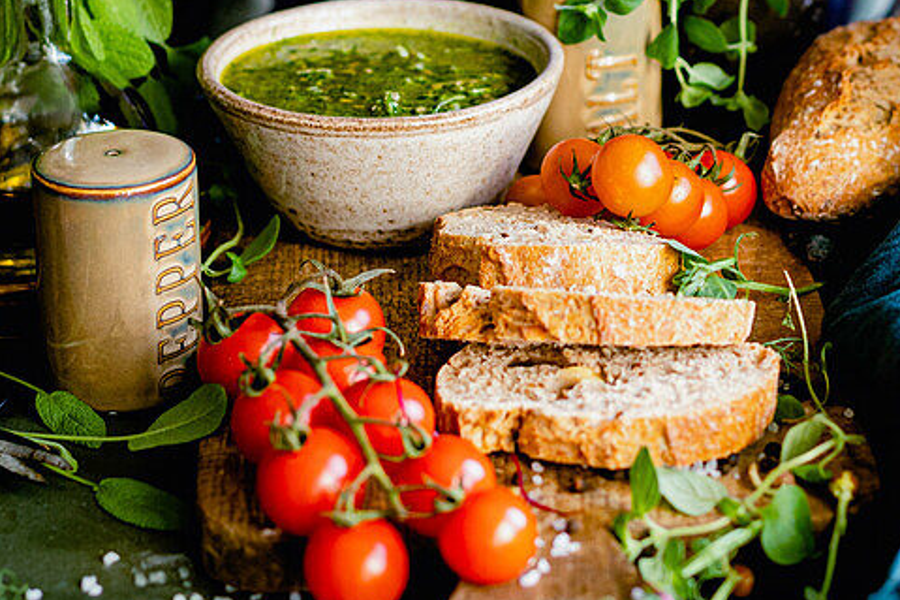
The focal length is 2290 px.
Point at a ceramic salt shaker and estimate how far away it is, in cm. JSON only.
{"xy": [117, 264], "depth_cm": 74.1}
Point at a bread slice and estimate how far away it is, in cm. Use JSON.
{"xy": [611, 401], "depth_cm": 72.3}
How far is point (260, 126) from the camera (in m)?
0.812
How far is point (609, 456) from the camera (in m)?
0.712
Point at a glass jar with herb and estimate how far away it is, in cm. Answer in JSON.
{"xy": [14, 100], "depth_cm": 81.4}
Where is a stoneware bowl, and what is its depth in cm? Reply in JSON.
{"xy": [382, 153], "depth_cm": 81.2}
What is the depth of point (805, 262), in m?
0.861
